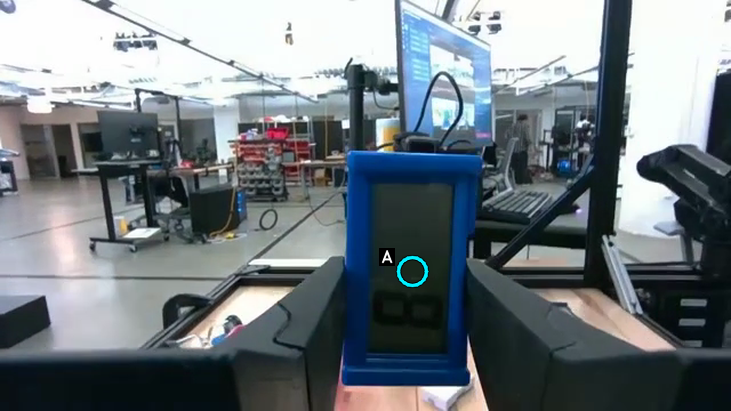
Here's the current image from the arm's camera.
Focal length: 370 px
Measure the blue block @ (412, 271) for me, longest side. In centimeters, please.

6.1 centimetres

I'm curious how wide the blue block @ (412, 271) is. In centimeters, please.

3.1 centimetres

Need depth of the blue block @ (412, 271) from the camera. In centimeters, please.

9.8 centimetres

